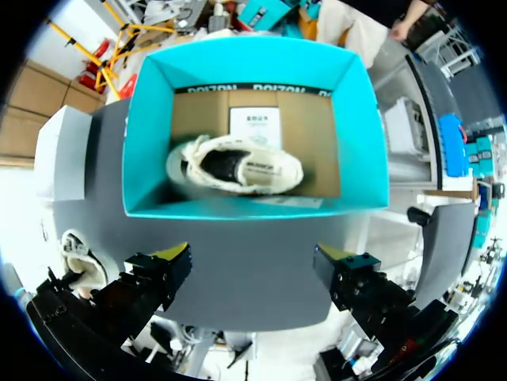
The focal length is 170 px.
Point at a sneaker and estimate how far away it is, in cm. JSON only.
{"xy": [226, 163], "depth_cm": 27.3}
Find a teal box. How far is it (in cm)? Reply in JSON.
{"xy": [171, 69], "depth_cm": 24.7}
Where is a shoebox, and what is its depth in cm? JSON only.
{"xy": [185, 97], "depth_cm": 33.7}
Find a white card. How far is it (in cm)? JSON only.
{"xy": [257, 123], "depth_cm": 34.6}
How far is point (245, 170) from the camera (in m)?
0.311
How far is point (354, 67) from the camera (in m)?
0.219
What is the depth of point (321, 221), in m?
0.351
